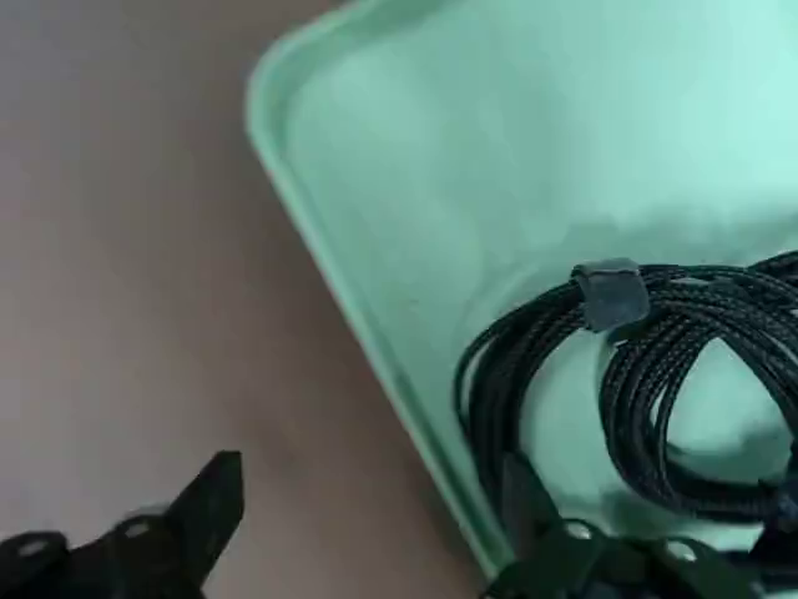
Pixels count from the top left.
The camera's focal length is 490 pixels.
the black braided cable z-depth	8.3 inches
